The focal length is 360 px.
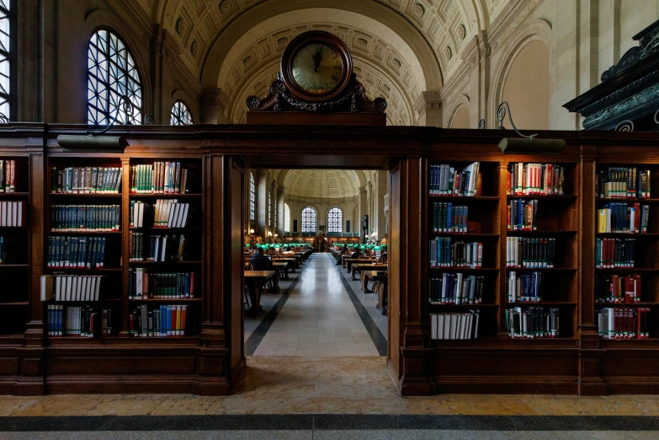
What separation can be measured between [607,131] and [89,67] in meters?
9.97

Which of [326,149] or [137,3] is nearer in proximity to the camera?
[326,149]

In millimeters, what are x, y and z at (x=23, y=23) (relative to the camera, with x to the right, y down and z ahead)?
(-5394, -3470, 6289)

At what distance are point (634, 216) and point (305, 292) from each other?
348 inches

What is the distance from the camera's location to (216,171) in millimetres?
4090

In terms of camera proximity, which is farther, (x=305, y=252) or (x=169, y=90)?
(x=305, y=252)

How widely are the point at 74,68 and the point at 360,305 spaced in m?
8.42

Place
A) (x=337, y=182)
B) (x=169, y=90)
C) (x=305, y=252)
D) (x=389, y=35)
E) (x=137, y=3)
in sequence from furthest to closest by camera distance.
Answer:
(x=337, y=182)
(x=305, y=252)
(x=389, y=35)
(x=169, y=90)
(x=137, y=3)

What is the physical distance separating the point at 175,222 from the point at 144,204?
1.29 ft

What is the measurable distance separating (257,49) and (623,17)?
15.7m

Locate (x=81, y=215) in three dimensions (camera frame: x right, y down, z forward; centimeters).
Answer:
(-289, -5, 415)

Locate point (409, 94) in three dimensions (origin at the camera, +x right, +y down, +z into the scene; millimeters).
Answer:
(4416, -6902, 19672)

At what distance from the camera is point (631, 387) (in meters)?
4.05

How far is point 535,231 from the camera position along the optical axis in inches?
164

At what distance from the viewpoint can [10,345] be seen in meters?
4.02

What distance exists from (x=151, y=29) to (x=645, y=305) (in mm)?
13399

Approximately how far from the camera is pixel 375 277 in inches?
331

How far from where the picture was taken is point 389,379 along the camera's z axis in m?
4.38

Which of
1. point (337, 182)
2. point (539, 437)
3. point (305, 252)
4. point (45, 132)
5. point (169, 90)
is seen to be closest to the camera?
point (539, 437)

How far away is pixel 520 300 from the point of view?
13.6 ft

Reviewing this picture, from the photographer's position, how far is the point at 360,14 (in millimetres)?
16359

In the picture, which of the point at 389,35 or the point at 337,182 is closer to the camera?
the point at 389,35

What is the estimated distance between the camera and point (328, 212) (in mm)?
47312
